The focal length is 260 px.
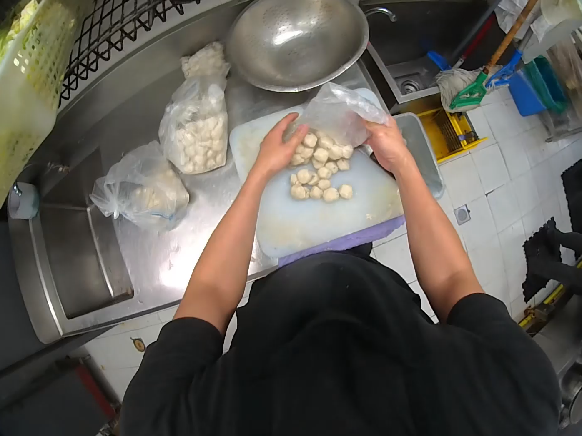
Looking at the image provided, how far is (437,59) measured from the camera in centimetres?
97.6

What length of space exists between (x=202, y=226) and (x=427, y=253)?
0.531m

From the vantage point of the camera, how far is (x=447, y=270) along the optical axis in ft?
1.112

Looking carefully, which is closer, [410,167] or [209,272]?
[209,272]

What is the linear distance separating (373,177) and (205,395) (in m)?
0.542

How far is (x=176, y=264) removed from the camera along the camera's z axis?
2.150ft

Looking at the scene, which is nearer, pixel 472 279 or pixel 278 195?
pixel 472 279

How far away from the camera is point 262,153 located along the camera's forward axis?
1.634ft

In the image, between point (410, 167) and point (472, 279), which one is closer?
point (472, 279)

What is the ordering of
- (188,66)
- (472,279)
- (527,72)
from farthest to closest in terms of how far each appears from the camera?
(527,72)
(188,66)
(472,279)

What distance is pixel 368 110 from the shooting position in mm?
387

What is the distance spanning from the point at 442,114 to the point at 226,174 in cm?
104.6

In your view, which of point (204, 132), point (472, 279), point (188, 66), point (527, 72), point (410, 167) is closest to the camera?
point (472, 279)

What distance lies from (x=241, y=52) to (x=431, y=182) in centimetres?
90.7

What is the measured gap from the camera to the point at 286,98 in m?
0.682

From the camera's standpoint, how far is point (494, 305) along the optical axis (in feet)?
0.803

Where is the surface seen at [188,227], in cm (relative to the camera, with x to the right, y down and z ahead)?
(-27.9, 2.6, 65.6)

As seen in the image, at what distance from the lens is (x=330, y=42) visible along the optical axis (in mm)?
575

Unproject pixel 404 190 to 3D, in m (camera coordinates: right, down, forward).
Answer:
(0.205, -0.050, 0.432)

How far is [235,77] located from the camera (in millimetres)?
630

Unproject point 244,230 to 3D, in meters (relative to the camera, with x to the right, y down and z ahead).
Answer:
(-0.081, 0.021, 0.438)

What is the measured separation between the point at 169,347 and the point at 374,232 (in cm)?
49.5

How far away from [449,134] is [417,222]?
958 millimetres
